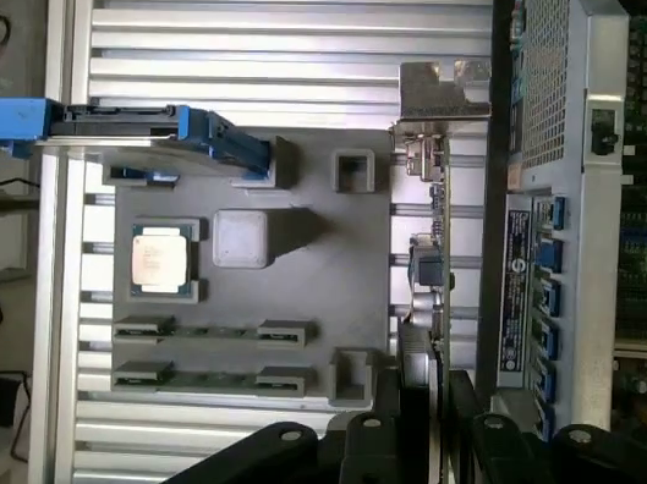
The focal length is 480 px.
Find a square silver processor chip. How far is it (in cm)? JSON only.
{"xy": [160, 246], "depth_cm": 36.1}
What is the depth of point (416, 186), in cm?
37.6
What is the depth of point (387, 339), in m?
0.37
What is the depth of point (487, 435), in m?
0.09
